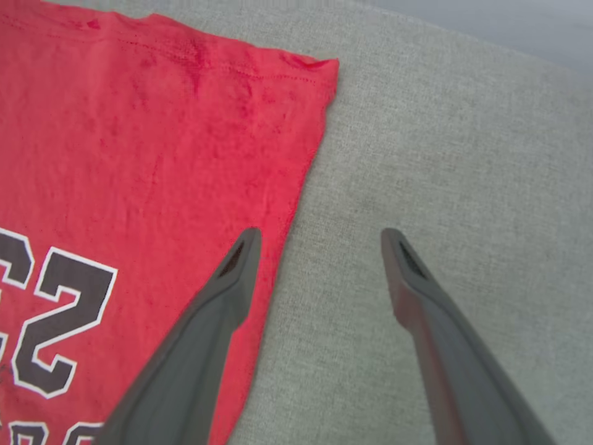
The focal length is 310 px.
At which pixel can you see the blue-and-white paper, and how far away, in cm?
No blue-and-white paper in view, so I can't say.

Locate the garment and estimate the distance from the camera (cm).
column 106, row 154, 18.0 centimetres

